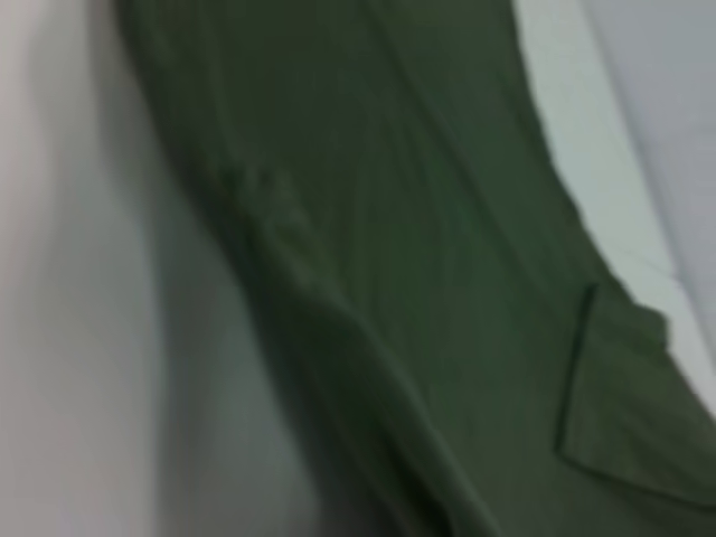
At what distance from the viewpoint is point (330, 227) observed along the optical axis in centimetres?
37.3

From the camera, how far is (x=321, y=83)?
0.42 meters

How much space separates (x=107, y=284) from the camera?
25.9cm

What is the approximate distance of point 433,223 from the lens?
1.522 ft

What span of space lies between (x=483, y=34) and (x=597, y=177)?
22.8cm

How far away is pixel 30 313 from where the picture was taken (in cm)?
23.2

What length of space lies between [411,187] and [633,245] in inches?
17.29

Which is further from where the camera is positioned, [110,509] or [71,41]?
[71,41]

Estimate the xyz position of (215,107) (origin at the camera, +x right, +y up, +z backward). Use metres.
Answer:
(-0.067, 0.082, -0.339)

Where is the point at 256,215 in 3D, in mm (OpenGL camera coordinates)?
(-45, 27, -324)

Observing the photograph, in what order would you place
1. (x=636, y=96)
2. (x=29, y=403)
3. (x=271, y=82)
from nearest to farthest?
(x=29, y=403), (x=271, y=82), (x=636, y=96)

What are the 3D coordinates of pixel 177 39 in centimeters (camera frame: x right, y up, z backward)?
(-8.5, 11.5, -33.8)

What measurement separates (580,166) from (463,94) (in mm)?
234

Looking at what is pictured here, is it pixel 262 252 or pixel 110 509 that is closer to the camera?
pixel 110 509

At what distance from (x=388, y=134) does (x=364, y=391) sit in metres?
0.20

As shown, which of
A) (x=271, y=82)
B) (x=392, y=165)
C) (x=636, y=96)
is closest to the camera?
(x=271, y=82)

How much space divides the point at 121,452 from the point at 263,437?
64 millimetres

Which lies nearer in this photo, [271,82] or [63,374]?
[63,374]

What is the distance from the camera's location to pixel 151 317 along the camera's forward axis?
0.874 ft

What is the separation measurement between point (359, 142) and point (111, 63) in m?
0.17

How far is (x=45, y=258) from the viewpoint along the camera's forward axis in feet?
0.80

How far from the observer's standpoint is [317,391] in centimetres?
31.8

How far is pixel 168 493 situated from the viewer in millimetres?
243
